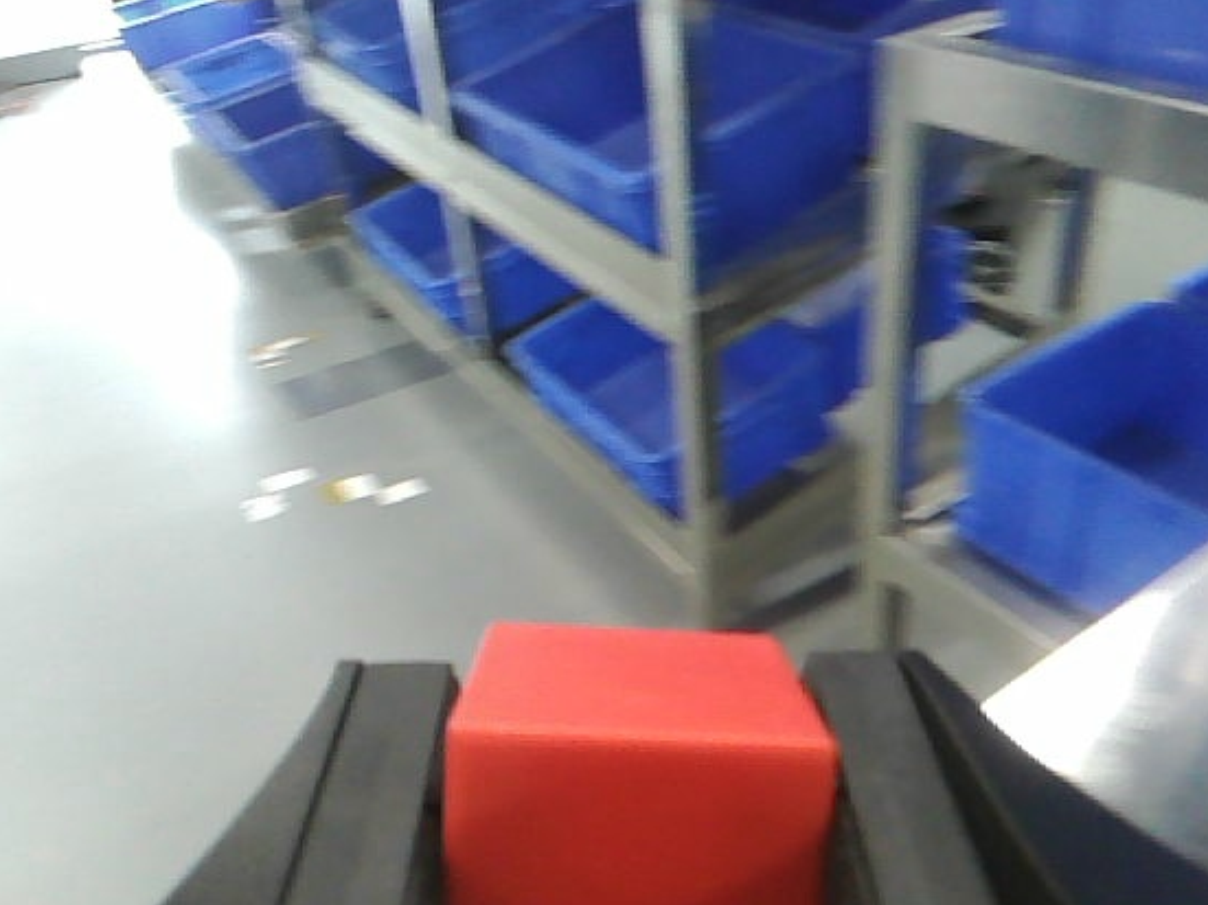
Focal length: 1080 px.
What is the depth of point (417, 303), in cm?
208.0
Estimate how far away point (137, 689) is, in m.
1.51
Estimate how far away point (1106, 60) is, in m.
0.79
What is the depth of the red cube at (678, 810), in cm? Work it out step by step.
Actual size ≈ 3.3 cm
Endpoints: (443, 810), (832, 810)
Apparent size = 832 − 443 = 389 px
Distance = focal length × actual size ÷ apparent size = 1080 × 3.3 ÷ 389 = 9.2 cm
